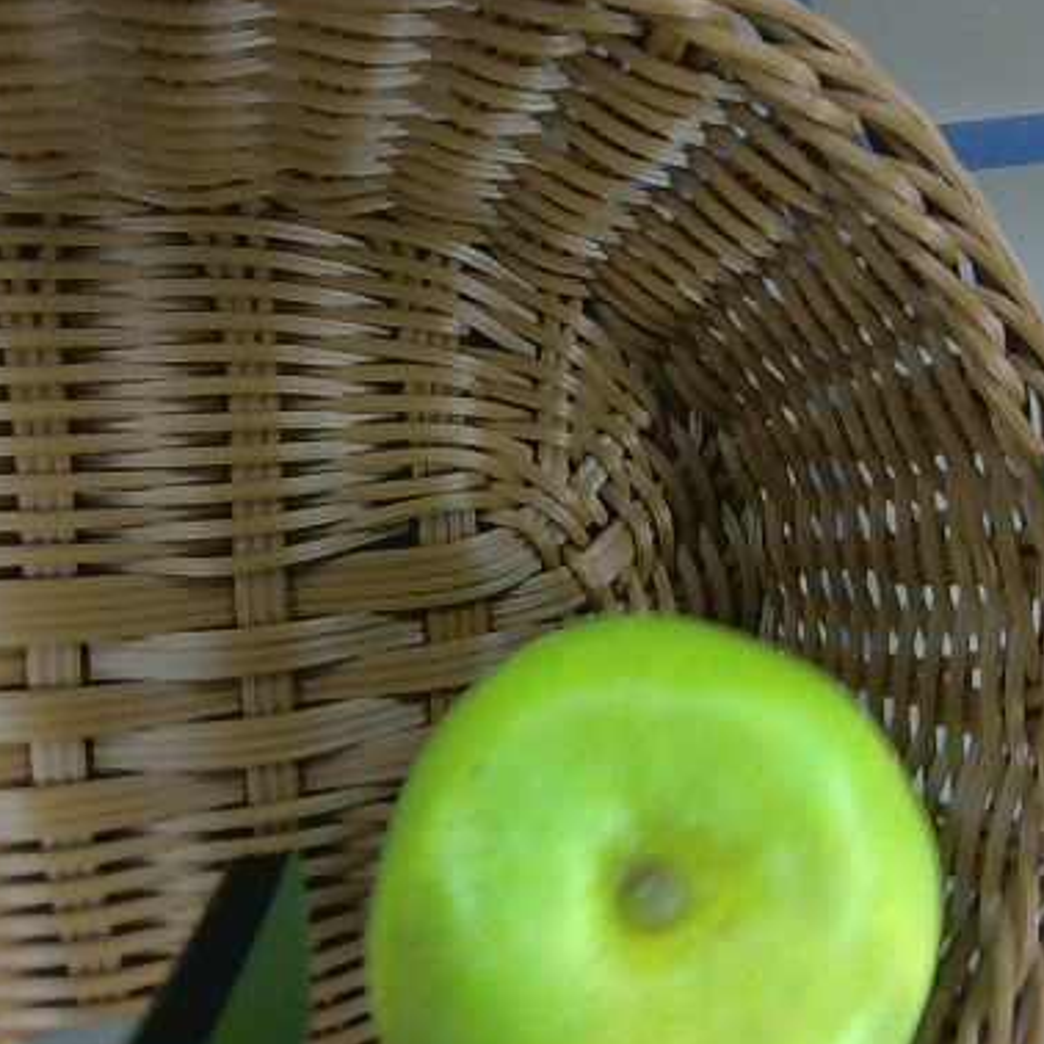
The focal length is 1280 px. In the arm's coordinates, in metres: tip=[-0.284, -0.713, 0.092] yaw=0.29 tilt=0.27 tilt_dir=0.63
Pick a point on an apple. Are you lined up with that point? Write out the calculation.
Apple: pixel (661, 865)
Where the gripper would land: (648, 831)
Gap right in the picture ~ 0.002 m
Gap up in the picture ~ -0.005 m
Picture right, in the arm's axes = (cos(yaw), sin(yaw)) = (cos(0.29), sin(0.29)) = (0.958, 0.286)
Picture up, in the arm's axes = (-sin(yaw), cos(yaw)) = (-0.286, 0.958)
Move = gap right * picture right + gap up * picture up = 0.002 * (0.958, 0.286) + (-0.005) * (-0.286, 0.958) = (0.003, -0.004) m
New position = tip + move = (-0.284, -0.713) + (0.003, -0.004) = (-0.281, -0.717) m
Distance to move = sqrt(0.003**2 + (-0.004)**2) = 0.005 m
Lined up (within 0.02 m)? 0.005 < 0.02, so yes
